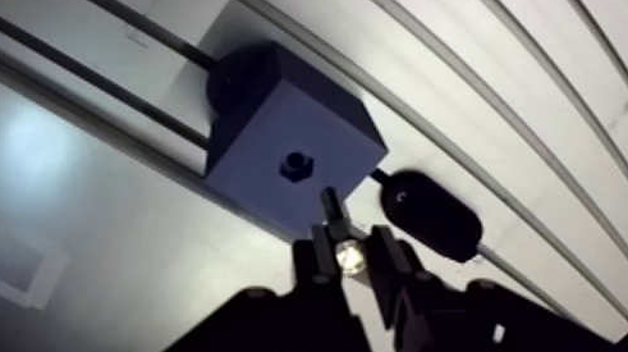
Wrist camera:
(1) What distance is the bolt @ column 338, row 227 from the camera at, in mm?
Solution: 177 mm
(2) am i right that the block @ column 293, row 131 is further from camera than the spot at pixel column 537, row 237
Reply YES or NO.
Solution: NO
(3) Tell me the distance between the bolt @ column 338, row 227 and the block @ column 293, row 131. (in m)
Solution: 0.09 m
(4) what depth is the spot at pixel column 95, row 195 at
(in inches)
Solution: 13 in
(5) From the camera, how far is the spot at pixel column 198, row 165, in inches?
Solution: 13 in
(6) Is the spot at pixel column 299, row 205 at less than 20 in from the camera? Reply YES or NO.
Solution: YES
